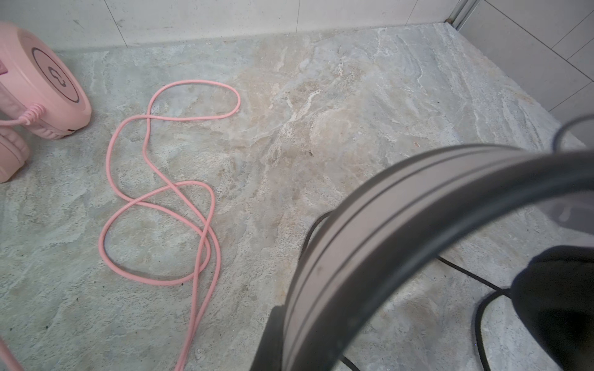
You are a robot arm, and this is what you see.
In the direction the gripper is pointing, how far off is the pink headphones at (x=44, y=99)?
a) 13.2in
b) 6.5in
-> b) 6.5in
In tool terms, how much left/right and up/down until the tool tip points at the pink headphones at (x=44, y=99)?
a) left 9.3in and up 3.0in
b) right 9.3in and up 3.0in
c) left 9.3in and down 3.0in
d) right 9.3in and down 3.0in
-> a) left 9.3in and up 3.0in
